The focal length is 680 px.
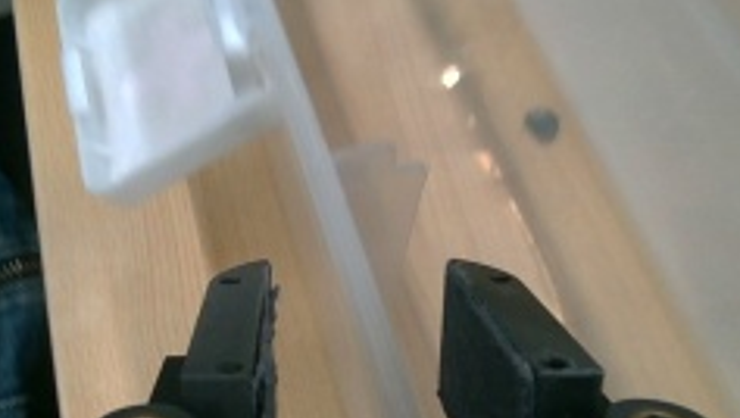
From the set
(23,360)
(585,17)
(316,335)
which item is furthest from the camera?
(585,17)

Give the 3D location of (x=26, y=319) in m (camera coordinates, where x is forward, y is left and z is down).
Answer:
(0.243, 0.130, 0.042)

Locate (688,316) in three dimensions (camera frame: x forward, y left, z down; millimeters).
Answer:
(214, -96, 33)

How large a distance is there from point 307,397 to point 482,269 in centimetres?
10.9

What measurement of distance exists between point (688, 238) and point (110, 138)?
0.587 feet

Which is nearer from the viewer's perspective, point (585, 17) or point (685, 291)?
point (685, 291)

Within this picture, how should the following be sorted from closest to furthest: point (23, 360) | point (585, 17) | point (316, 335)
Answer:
1. point (316, 335)
2. point (23, 360)
3. point (585, 17)

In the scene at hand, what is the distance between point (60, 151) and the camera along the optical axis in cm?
23.2

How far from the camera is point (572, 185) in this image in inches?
9.25

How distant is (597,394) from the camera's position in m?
0.073

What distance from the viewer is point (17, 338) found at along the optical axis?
0.239 m

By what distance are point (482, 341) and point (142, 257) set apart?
0.512 feet

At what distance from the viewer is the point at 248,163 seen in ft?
0.765

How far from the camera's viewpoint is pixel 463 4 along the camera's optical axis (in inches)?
10.78

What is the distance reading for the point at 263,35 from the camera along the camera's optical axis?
13.1cm

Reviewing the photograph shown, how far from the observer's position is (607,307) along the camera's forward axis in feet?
0.701

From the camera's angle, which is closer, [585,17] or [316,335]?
[316,335]

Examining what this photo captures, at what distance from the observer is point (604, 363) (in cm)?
20.4

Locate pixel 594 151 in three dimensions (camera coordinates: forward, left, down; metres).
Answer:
(0.242, -0.076, -0.019)

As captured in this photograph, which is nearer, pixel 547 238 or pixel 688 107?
pixel 547 238

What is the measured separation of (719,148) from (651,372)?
0.088m

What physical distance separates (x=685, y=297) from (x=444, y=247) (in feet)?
0.244

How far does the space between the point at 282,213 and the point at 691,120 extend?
146 mm
